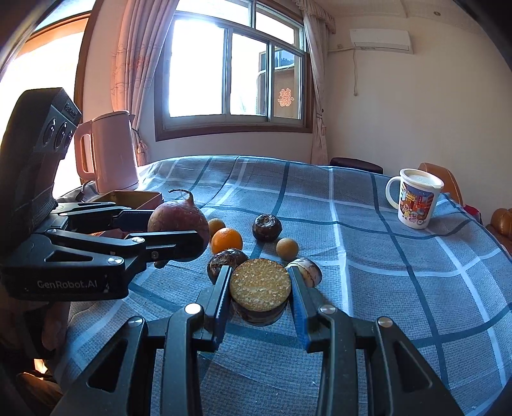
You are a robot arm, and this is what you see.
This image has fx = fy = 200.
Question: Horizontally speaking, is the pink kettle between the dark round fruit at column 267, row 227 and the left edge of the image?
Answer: Yes.

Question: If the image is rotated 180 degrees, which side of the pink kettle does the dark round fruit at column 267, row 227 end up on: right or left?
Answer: Left.

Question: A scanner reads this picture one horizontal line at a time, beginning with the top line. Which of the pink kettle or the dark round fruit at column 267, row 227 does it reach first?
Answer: The pink kettle.

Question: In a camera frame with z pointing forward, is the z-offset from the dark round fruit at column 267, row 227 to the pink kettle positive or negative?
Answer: Positive.

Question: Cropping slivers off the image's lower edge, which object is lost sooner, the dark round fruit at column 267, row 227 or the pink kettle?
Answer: The dark round fruit.

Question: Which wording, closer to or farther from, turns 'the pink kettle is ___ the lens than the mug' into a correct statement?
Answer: Farther from.

